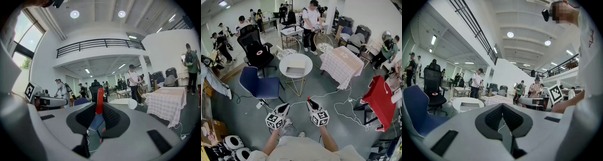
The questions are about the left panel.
Q1. How far from the camera would you say pixel column 71, row 47 is?
A1. 7.7ft

Q2. What depth does the camera see pixel column 117, row 77 at?
A2. 17.5ft

Q3. Let me know the depth of pixel column 64, row 49.
A3. 7.6ft

Q4. Is pixel column 117, row 38 at a shallower depth than pixel column 71, row 72?
A4. yes

Q5. Distance of pixel column 118, row 45 from the lens?
A5. 8.2ft

Q6. At what distance from the camera does pixel column 101, row 87 appear?
A6. 6.1ft

Q7. Let me check the distance from pixel column 101, row 87 to pixel column 64, row 49.
A7. 10.8ft

Q8. For the log: distance between pixel column 118, row 45 and pixel column 117, row 77?
A8. 11.6ft

